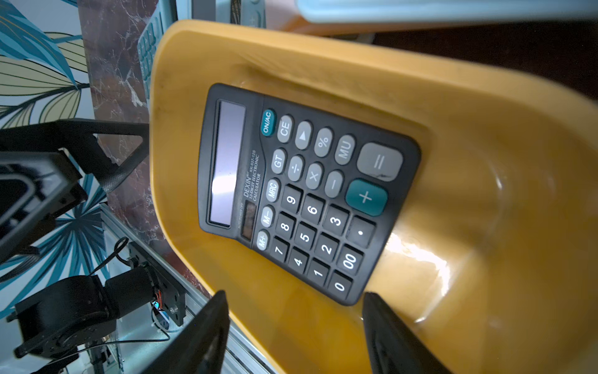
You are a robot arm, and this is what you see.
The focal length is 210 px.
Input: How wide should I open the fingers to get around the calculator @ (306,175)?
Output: approx. 14.8 cm
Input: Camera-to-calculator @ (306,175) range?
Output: approx. 14.1 cm
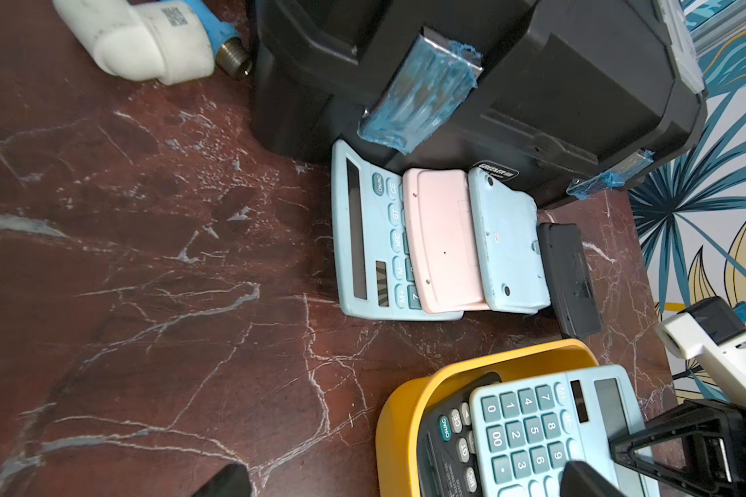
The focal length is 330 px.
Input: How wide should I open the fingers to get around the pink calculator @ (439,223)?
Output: approx. 5.8 cm
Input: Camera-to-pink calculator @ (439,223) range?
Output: approx. 27.9 cm
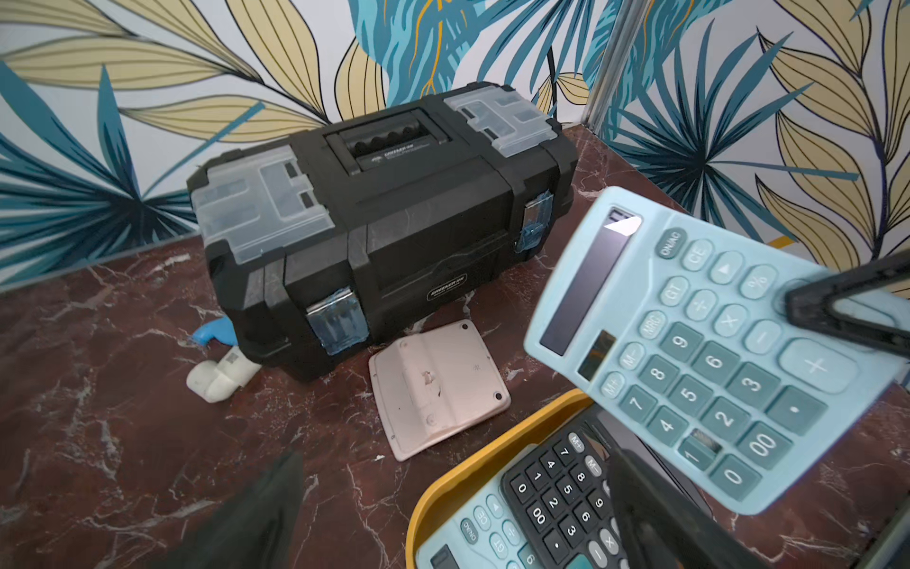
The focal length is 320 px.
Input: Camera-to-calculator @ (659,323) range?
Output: approx. 18.6 cm
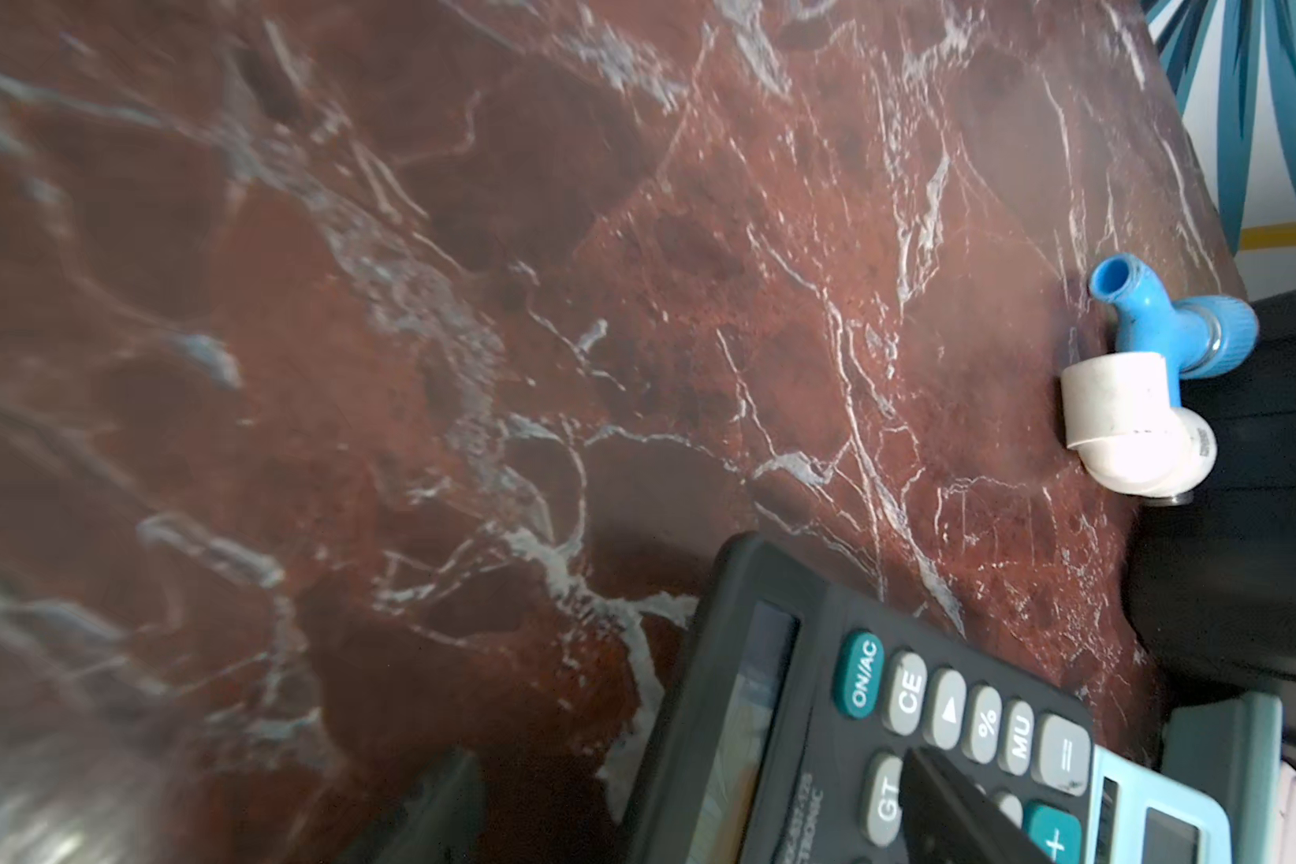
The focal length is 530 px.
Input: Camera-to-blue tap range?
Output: approx. 24.3 cm
